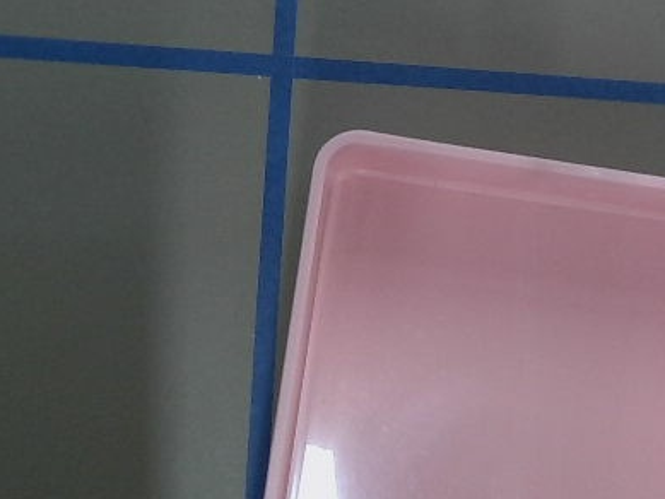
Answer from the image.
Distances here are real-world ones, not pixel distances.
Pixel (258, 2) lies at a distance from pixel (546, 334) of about 8.2 inches.
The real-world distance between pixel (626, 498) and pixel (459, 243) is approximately 5.9 inches.
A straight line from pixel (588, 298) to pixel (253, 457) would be 6.9 inches long.
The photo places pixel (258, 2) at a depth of 14.2 inches.
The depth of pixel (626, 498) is 15.2 inches.
